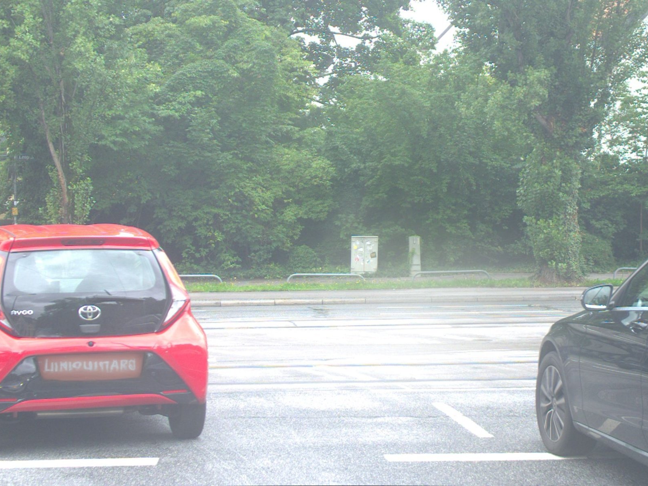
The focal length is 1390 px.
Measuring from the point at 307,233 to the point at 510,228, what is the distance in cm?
591

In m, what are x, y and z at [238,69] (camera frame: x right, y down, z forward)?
(-2.34, -4.69, 37.76)

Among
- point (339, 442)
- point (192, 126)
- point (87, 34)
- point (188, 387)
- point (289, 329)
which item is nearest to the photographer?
point (188, 387)

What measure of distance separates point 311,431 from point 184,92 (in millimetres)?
28117

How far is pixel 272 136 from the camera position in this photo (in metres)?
38.6

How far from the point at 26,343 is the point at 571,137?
2431cm

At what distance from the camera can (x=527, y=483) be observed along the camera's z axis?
8010 millimetres

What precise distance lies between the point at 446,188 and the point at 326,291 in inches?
331

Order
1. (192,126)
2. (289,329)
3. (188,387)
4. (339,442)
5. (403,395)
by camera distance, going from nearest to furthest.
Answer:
(188,387)
(339,442)
(403,395)
(289,329)
(192,126)

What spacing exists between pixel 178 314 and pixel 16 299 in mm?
998

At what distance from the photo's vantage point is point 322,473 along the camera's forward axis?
27.2 feet

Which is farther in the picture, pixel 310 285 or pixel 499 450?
pixel 310 285

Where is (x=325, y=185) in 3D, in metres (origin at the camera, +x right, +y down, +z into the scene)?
(0.05, -1.60, 39.04)

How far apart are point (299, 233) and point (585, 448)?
98.9ft

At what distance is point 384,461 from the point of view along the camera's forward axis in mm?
8754

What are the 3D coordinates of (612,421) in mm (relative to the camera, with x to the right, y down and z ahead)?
(1613, 991, 7758)

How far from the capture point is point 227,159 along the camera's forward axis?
36.9m

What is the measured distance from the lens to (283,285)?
103 feet

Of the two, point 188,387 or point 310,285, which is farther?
point 310,285

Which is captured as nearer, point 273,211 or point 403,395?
point 403,395

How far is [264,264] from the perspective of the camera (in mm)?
38682

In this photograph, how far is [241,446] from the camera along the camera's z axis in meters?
9.15

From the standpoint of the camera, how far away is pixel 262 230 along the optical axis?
1482 inches
